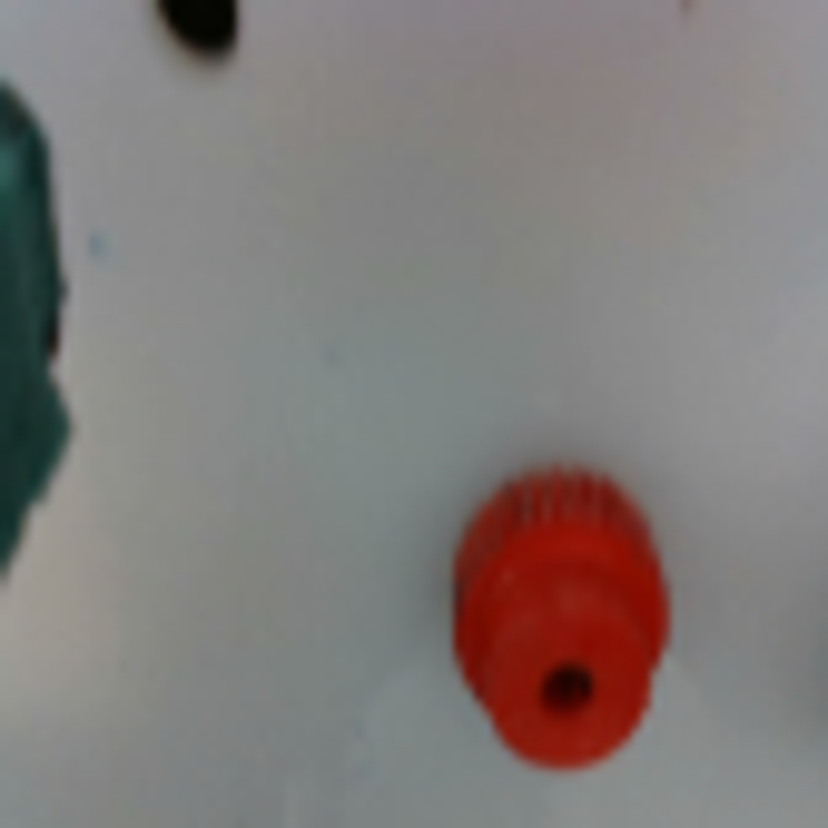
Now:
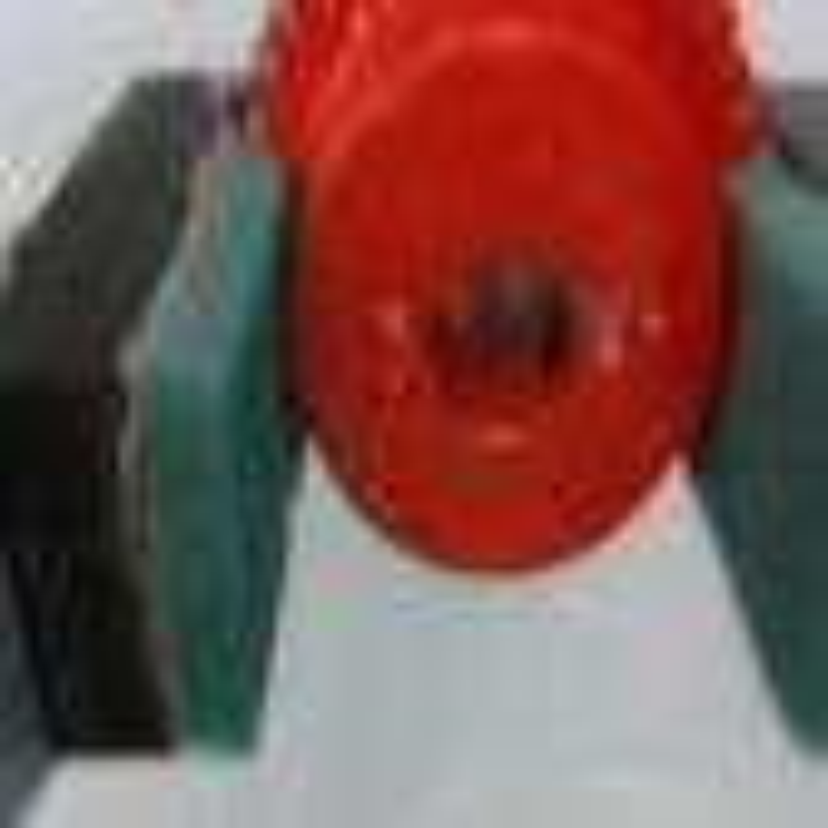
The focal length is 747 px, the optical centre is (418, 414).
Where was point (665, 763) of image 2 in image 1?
out of view
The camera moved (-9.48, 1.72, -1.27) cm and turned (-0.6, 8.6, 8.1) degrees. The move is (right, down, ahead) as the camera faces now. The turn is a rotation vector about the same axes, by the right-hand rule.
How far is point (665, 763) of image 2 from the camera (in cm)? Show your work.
In image 1: out of view, so can't triangulate
Depth by eye ≈ 35.2 cm
